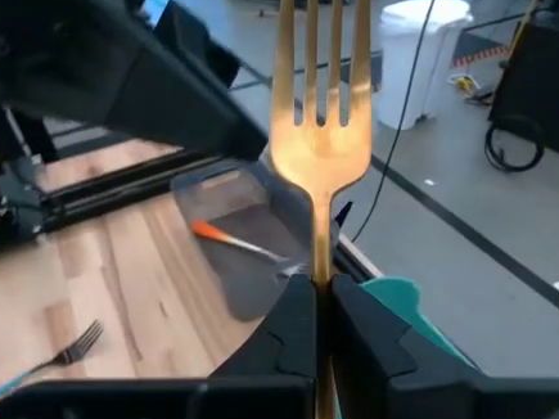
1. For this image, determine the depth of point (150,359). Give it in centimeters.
around 42.1 cm
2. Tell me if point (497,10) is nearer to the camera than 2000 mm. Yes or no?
no
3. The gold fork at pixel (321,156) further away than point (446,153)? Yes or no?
no
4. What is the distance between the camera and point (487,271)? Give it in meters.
around 1.564 m
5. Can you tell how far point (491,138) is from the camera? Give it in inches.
around 82.0 in
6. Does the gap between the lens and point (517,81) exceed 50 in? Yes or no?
yes
